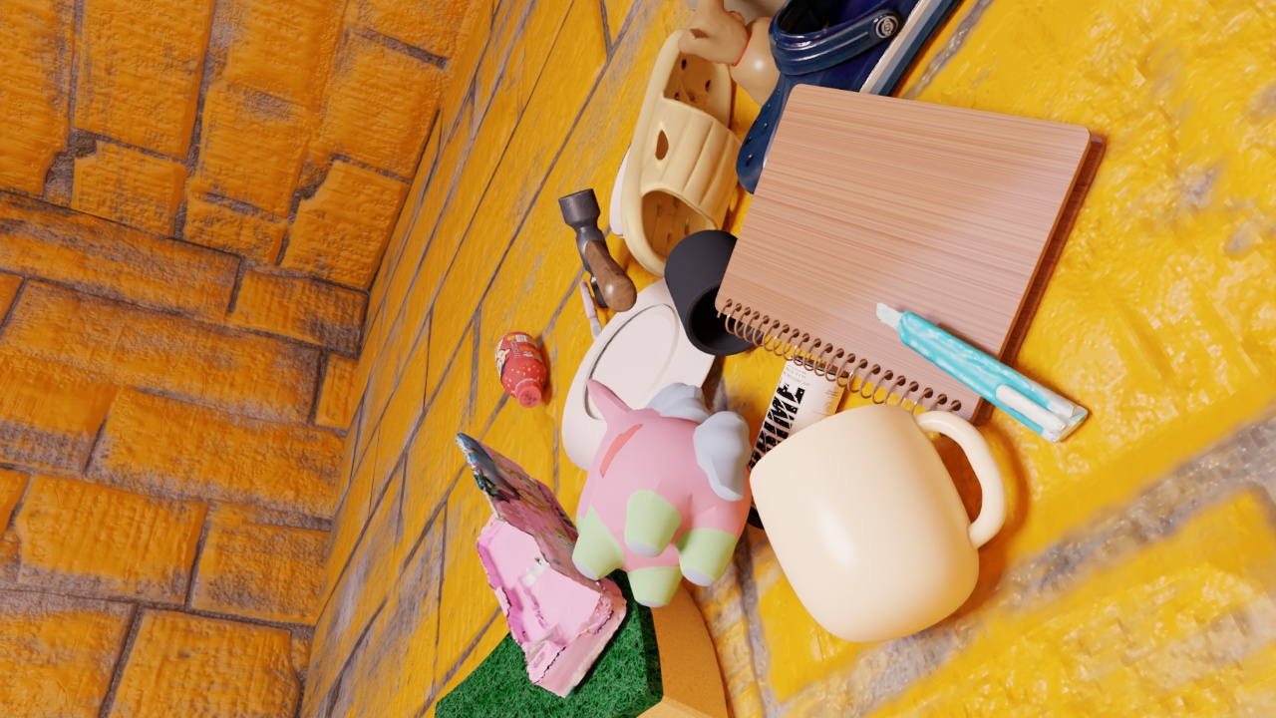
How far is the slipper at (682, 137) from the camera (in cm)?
80.8
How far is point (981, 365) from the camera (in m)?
0.456
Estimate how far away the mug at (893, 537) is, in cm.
46.0
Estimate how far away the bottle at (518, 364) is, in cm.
118.4
